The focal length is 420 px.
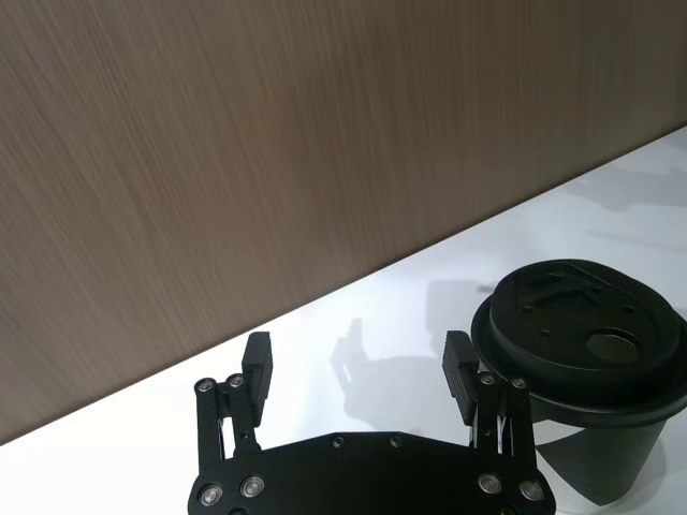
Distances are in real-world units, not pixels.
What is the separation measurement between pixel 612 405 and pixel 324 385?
0.673 feet

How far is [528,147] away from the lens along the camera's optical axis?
0.475 meters

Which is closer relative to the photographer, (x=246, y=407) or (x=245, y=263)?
(x=246, y=407)

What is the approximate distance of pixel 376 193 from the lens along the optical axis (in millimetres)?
408

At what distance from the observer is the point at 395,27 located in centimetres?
35.2

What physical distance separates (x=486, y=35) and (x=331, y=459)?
408 millimetres

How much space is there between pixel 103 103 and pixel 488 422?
0.988ft

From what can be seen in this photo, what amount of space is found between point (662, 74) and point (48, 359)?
73.8 cm

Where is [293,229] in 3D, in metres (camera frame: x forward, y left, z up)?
(0.383, 0.044, 0.028)

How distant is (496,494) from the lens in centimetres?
10.9

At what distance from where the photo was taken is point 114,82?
11.10 inches

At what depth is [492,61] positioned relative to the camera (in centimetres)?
40.8

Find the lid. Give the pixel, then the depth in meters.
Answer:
(585,333), 0.168 meters

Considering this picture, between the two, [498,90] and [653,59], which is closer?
[498,90]

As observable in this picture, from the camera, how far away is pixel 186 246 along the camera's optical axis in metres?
0.345

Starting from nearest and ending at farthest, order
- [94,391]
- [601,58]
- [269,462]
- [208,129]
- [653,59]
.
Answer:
1. [269,462]
2. [208,129]
3. [94,391]
4. [601,58]
5. [653,59]

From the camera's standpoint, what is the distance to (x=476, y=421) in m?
0.145

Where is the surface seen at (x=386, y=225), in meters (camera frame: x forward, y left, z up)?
(0.428, -0.045, 0.034)
